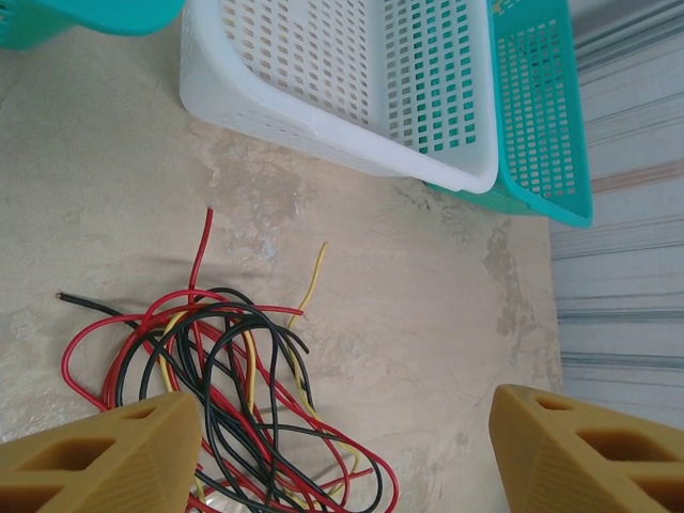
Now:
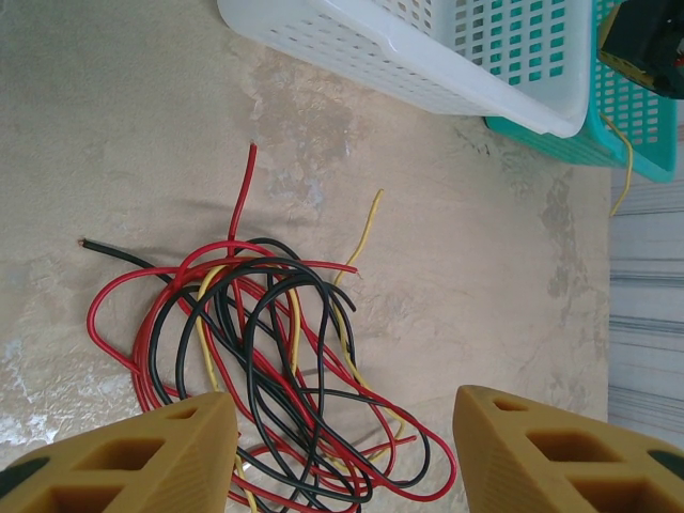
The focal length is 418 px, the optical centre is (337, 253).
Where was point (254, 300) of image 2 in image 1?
[213, 342]
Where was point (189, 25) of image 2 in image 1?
[156, 112]
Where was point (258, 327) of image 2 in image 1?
[216, 367]
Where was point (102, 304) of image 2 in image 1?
[75, 349]
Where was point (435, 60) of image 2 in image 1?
[353, 139]
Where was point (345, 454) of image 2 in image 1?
[304, 487]
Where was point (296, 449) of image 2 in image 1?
[256, 484]
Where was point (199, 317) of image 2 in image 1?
[162, 357]
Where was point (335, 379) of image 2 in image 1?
[292, 416]
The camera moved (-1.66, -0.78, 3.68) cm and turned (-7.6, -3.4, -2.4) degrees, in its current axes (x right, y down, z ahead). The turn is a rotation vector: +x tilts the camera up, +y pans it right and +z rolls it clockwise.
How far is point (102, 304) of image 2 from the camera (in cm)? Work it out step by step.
Match in image 1: (75, 349)
Lens distortion: small
With the camera's turn undone = (75, 349) rotated by (7.6, 3.4, 2.4) degrees = (110, 280)
Parallax in y = 280 - 304 = -24 px
Pixels from centre = 280 - 253 = 27 px
Depth = (focal length * move down - pixels from centre * move ahead) / parallax = (418 * (-0.78) - 27 * 3.68) / (-24) = (-326.04 - 99.36) / (-24) = -425.4 / (-24) = 17.7 cm
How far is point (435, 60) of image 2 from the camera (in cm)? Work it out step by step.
Match in image 1: (353, 139)
Lens distortion: small
With the camera's turn undone = (353, 139) rotated by (7.6, 3.4, 2.4) degrees = (386, 78)
Parallax in x = 386 - 435 = -49 px
Pixels from centre = 386 - 337 = 49 px
Depth = (focal length * move right - pixels from centre * move ahead) / parallax = (418 * (-1.66) - 49 * 3.68) / (-49) = (-693.88 - 180.32) / (-49) = -874.2 / (-49) = 17.8 cm
